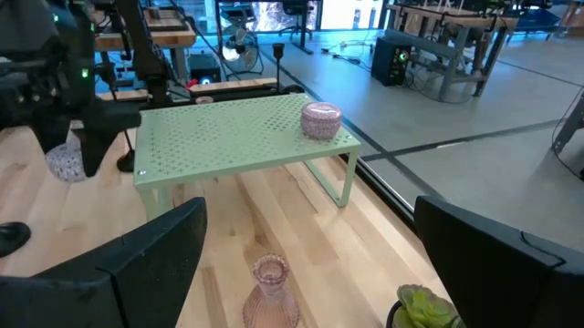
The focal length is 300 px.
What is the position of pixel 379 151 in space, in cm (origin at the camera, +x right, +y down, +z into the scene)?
(69.2, -8.6, 229.6)

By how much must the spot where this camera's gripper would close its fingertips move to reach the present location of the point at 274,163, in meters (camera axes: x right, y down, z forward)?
(-0.032, -0.017, 0.302)

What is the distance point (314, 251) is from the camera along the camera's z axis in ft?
1.471

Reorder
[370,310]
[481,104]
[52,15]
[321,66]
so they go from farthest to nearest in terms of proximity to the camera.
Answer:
[321,66] > [481,104] > [370,310] > [52,15]

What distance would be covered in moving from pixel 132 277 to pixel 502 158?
277.0 cm

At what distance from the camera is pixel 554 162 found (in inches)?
88.65

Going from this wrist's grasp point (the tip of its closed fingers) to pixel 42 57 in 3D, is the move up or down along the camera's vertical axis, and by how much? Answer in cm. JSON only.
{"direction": "up", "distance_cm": 12.9}

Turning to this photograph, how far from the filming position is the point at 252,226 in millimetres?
483

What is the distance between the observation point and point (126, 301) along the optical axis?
0.062 metres

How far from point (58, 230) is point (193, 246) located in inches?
19.80

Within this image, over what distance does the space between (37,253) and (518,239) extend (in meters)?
0.559

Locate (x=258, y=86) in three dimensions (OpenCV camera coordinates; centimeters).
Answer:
(-10.3, -25.5, 98.5)

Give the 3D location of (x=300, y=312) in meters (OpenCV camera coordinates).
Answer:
(0.014, 0.187, 0.368)

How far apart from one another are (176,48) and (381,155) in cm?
159.1

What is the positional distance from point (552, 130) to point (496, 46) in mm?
1004

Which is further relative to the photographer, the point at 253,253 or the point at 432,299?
the point at 253,253

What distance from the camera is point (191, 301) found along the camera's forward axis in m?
0.373

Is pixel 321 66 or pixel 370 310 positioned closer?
pixel 370 310

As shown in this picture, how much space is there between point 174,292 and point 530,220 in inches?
86.95

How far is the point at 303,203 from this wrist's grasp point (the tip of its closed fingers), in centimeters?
43.0

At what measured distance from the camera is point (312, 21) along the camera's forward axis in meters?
4.729

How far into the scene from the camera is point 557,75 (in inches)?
150.13

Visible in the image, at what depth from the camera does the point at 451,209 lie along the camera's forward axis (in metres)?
0.091

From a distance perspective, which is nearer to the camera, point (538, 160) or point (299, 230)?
point (299, 230)

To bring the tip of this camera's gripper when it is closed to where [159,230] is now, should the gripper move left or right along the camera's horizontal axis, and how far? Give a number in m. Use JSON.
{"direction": "left", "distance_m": 0.045}

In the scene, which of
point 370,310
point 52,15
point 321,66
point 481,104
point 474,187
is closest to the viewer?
point 52,15

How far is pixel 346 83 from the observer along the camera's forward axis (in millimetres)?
3533
